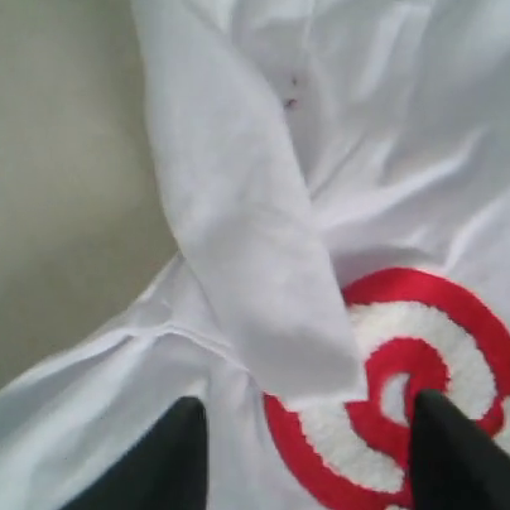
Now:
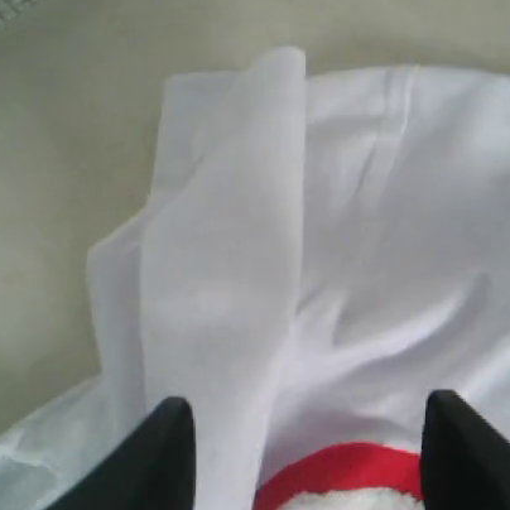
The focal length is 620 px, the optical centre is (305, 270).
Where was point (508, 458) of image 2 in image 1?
on the gripper
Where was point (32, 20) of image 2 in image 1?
out of view
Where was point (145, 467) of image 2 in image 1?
on the gripper
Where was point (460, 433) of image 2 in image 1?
on the gripper
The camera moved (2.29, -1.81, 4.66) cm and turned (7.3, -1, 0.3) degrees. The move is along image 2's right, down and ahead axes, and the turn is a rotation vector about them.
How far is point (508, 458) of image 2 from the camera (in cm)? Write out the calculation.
Same point in image 1: it moves with the camera, so can't triangulate
Depth ~ 9.0 cm
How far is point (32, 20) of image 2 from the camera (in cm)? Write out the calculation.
Same point in image 1: out of view, so can't triangulate
Depth ~ 26.1 cm
